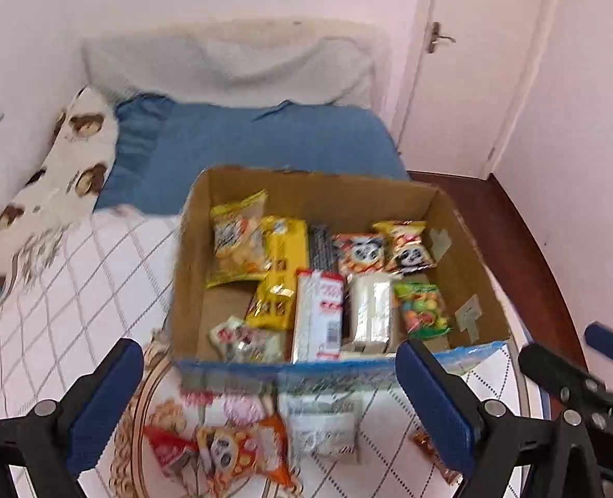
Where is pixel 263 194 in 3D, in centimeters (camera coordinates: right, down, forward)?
(-5.2, -6.6, 38.0)

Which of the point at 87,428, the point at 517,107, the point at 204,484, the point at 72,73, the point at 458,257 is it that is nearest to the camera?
the point at 87,428

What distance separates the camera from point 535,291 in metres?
1.479

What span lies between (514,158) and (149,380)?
90.51 inches

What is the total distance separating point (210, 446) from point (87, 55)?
5.580ft

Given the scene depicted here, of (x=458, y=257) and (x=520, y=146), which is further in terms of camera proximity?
(x=520, y=146)

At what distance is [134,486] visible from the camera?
22.4 centimetres

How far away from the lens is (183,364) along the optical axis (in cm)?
21.4

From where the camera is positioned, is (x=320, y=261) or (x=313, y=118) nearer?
(x=320, y=261)

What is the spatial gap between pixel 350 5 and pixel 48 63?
1.373 metres

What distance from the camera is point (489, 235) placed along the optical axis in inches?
67.18

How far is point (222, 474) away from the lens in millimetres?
250

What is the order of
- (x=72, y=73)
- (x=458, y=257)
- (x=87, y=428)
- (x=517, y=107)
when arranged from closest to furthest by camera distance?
(x=87, y=428), (x=458, y=257), (x=72, y=73), (x=517, y=107)

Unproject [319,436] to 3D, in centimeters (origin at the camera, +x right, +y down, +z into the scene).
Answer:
(1.8, 19.0, 28.4)

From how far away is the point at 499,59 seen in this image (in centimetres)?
135.3

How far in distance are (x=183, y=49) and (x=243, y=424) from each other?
150.0 cm

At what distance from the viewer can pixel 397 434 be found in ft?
0.956

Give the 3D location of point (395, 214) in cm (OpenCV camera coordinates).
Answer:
(13.1, -5.0, 45.0)

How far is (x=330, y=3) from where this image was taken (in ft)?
3.748

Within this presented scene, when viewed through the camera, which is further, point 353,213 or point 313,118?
point 313,118

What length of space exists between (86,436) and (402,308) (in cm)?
37.4

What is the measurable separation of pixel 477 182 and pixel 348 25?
56.41 inches

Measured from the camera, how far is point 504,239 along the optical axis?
1.707 metres
